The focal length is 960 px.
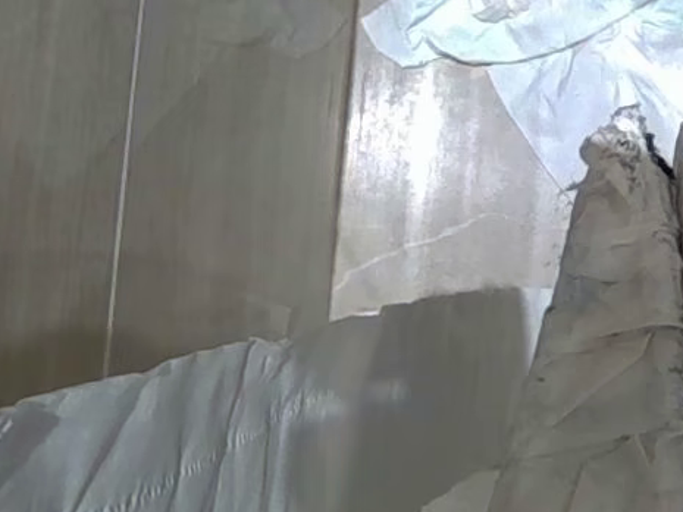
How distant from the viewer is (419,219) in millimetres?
614

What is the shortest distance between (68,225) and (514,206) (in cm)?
31.6

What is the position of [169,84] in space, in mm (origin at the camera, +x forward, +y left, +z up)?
(402, 65, 68)

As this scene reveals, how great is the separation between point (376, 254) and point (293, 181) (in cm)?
9.5

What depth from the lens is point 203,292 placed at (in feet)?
1.487

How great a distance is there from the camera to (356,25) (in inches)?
24.68

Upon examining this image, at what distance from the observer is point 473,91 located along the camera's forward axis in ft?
1.995

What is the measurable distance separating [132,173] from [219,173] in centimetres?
7.3

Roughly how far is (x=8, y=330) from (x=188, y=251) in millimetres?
114

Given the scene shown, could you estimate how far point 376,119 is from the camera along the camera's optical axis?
62.4 centimetres

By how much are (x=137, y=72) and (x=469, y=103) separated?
27.9 centimetres

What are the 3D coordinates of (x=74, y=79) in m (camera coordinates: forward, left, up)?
(0.341, 0.084, 0.058)

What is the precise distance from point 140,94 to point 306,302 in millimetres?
233

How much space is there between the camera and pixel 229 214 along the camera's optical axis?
470 millimetres

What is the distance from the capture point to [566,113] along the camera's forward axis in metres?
0.591

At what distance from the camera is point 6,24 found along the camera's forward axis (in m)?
0.306

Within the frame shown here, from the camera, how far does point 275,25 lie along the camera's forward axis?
49.6cm

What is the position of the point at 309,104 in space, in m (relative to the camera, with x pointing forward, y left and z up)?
(0.558, 0.016, 0.086)
